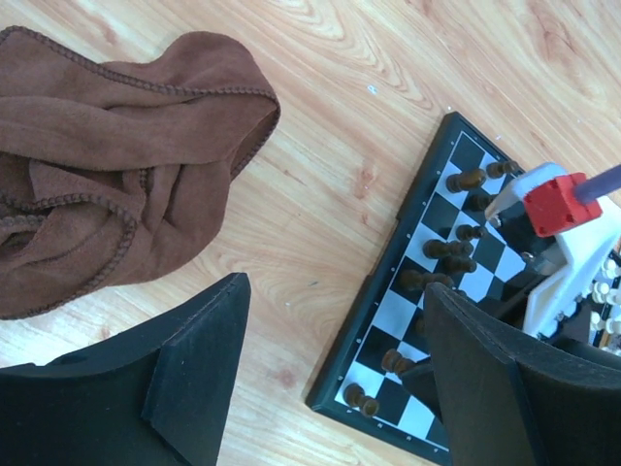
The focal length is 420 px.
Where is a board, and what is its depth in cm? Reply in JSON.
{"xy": [379, 329], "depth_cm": 33.7}
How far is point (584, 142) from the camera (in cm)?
46.9
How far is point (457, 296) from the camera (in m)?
0.122
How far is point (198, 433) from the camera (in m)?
0.099
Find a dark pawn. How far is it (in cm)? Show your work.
Pixel: (468, 180)
Opposite edges: (446, 186), (486, 175)
Apparent size = sqrt((486 - 446)^2 + (186 - 175)^2) = 41 px
Actual size ≈ 3.6 cm
Depth = focal length * actual size / apparent size = 420 * 3.6 / 41 = 36.9 cm
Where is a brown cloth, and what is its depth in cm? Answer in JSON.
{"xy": [80, 170], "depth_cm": 24.3}
